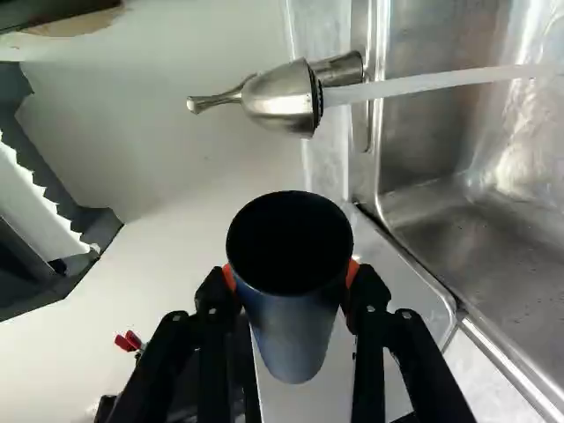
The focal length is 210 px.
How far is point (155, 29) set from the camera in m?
0.325

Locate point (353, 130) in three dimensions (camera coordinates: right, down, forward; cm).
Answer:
(12.1, -16.9, 40.4)

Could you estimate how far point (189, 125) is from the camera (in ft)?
1.329

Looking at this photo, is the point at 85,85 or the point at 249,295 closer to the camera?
the point at 249,295

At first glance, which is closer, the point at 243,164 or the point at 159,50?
the point at 159,50

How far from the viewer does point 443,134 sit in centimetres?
36.0

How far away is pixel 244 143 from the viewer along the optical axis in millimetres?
447

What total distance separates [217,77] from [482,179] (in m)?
0.520

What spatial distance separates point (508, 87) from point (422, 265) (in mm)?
307

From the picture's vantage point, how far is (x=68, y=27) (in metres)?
0.296

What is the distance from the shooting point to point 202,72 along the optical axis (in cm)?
36.9

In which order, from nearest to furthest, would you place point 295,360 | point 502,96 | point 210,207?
point 295,360
point 502,96
point 210,207

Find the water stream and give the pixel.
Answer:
(441, 81)

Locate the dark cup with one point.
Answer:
[297, 330]

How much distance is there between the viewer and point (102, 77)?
33.8 cm

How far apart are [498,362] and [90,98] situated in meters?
0.704

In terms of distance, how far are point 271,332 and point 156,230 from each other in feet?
1.590

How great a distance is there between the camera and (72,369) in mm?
682

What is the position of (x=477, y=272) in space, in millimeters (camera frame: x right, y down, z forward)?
(268, 77, 300)
